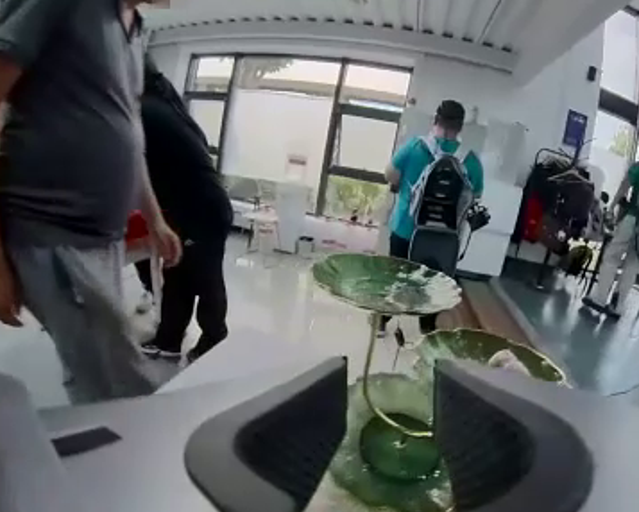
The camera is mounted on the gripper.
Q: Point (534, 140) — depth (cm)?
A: 231.9 cm
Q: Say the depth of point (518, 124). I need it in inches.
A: 82.1 in
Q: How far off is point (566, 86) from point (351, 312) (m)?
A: 3.639 m
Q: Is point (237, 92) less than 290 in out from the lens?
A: yes
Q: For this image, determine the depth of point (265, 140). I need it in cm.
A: 376.6 cm
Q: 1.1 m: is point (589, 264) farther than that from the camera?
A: yes
